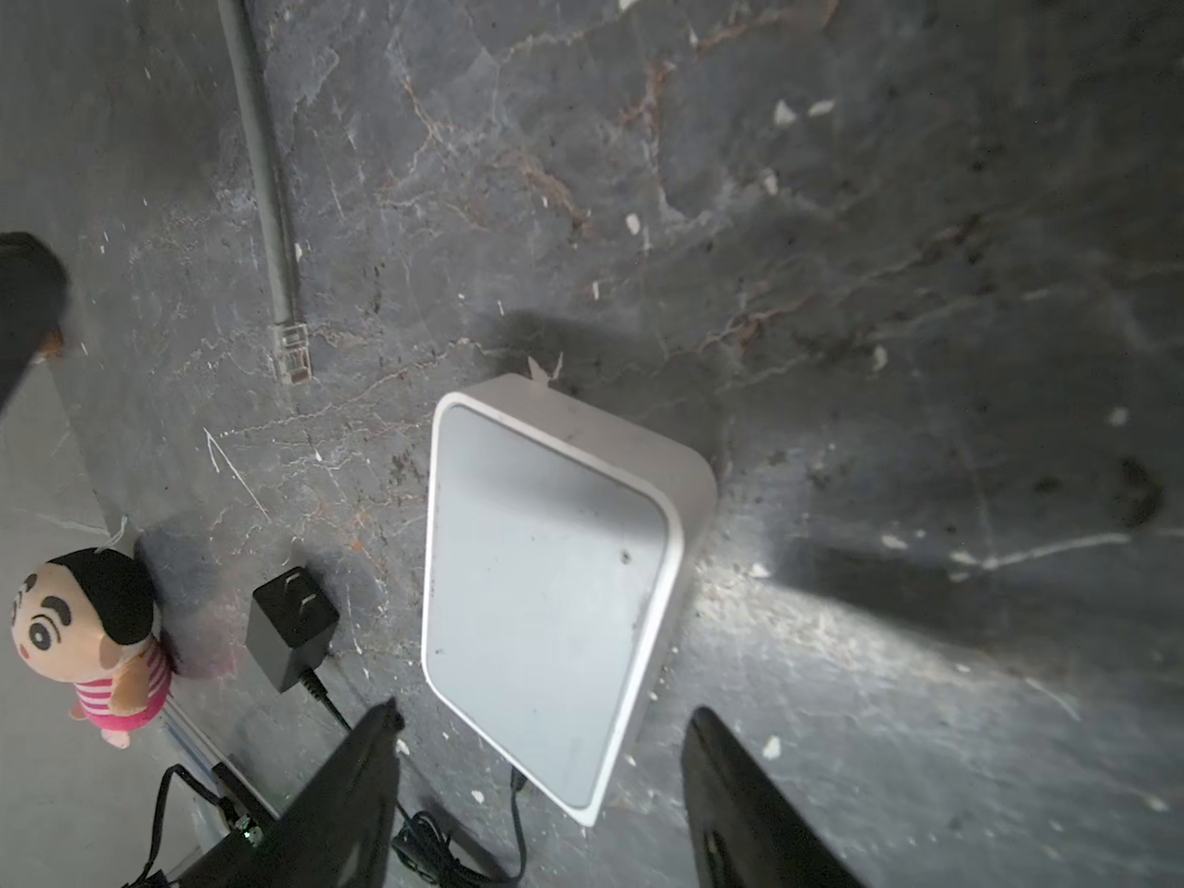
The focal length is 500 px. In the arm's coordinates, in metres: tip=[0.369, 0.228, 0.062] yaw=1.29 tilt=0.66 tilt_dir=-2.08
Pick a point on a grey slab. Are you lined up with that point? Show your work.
Grey slab: pixel (889, 322)
Where the gripper would land if lowered vertically: (606, 648)
Gap right in the picture ≈ 0.040 m
Gap up in the picture ≈ 0.069 m
Picture right, in the arm's axes = (cos(yaw), sin(yaw)) = (cos(1.29), sin(1.29)) = (0.277, 0.961)
Picture up, in the arm's axes = (-sin(yaw), cos(yaw)) = (-0.961, 0.277)
Move = gap right × picture right + gap up × picture up = 0.040 × (0.277, 0.961) + 0.069 × (-0.961, 0.277) = (-0.055, 0.058) m
Target = tip + move = (0.369, 0.228) + (-0.055, 0.058) = (0.314, 0.286) m
Length of the move = √((-0.055)² + 0.058²) = 0.080 m
Lined up (within 0.02 m)? 0.080 ≥ 0.02, so no
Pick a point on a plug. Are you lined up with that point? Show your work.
Plug: pixel (292, 624)
Where the gripper would land if lowered vertically: (606, 648)
Gap right in the picture ≈ -0.165 m
Gap up in the picture ≈ -0.070 m (measured parallel to the ground, though from here the point appears above the landing spot)
Picture right, in the arm's axes = (cos(yaw), sin(yaw)) = (cos(1.29), sin(1.29)) = (0.277, 0.961)
Picture up, in the arm's axes = (-sin(yaw), cos(yaw)) = (-0.961, 0.277)
Move = gap right × picture right + gap up × picture up = -0.165 × (0.277, 0.961) + (-0.070) × (-0.961, 0.277) = (0.022, -0.178) m
Target = tip + move = (0.369, 0.228) + (0.022, -0.178) = (0.391, 0.050) m
Length of the move = √(0.022² + (-0.178)²) = 0.179 m
Lined up (within 0.02 m)? 0.179 ≥ 0.02, so no
